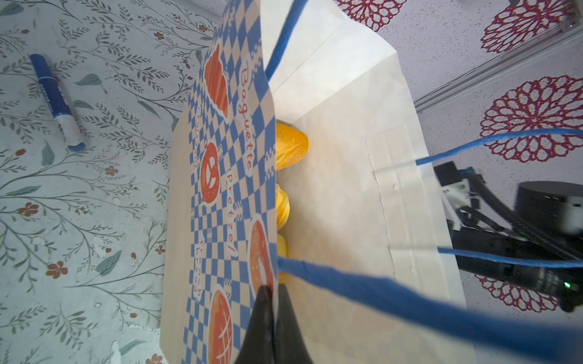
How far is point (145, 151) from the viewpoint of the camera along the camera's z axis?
0.32 meters

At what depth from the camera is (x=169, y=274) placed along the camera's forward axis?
0.26 metres

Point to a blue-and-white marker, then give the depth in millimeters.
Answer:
[56,97], 268 millimeters

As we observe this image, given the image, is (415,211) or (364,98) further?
(364,98)

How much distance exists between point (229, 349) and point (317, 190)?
199 mm

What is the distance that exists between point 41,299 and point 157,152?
0.21 metres

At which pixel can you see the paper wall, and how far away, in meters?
(220, 157), 0.143 meters

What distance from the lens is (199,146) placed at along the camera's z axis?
0.617 ft

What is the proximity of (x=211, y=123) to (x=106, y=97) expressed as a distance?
0.874 ft

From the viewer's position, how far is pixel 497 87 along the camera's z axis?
1.948 ft

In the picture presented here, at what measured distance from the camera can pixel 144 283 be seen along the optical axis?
0.28 metres

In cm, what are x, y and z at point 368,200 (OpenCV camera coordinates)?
(10.8, 2.2, 23.2)

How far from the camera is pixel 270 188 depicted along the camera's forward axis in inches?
3.50

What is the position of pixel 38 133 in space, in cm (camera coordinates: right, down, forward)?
(-30.6, -5.7, 26.4)

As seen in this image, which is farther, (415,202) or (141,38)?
(141,38)

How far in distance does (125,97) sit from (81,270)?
0.786 ft

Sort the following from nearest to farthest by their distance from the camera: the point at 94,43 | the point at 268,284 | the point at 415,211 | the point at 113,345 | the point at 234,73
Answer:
the point at 268,284, the point at 234,73, the point at 415,211, the point at 113,345, the point at 94,43

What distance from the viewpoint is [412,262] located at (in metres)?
0.20

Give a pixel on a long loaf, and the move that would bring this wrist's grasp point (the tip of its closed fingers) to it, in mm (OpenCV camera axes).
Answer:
(290,146), offset (22, -92, 171)

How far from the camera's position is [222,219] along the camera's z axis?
13.9 cm
